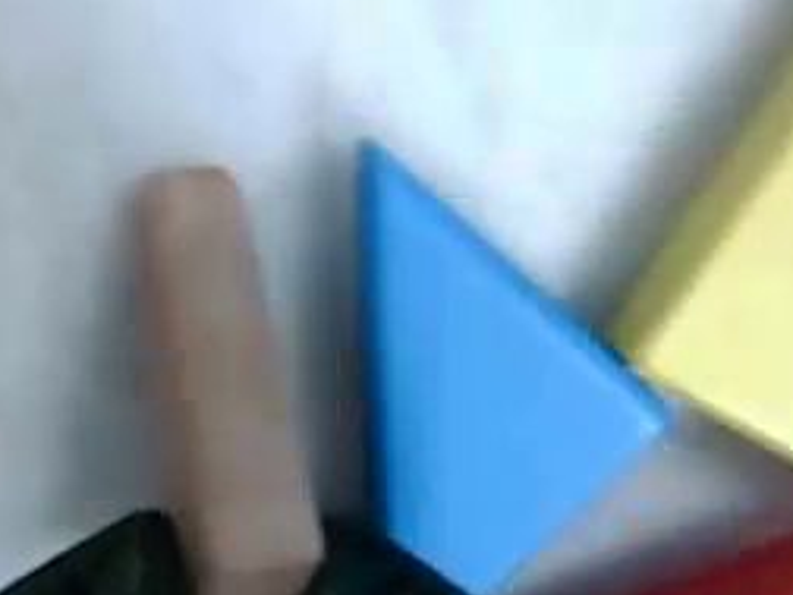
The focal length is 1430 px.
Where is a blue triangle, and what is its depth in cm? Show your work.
Pixel: (505, 413)
Opposite edges: (372, 448), (522, 278)
Apparent size = √((522 - 372)² + (448 - 278)²) = 227 px
Real size ≈ 1.9 cm
Distance from the camera = focal length × real size / apparent size = 1430 × 1.9 / 227 = 12.0 cm
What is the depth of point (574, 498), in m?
0.12
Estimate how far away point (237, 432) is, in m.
0.12
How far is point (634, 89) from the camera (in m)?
0.12
